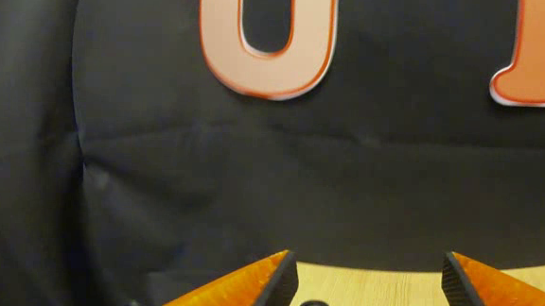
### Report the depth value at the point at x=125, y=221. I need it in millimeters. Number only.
649

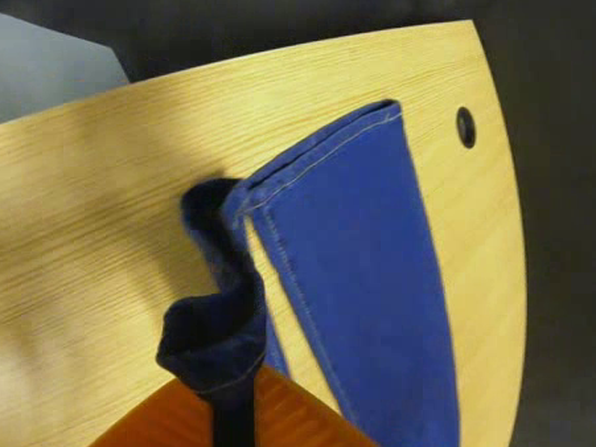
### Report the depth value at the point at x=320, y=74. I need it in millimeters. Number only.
319

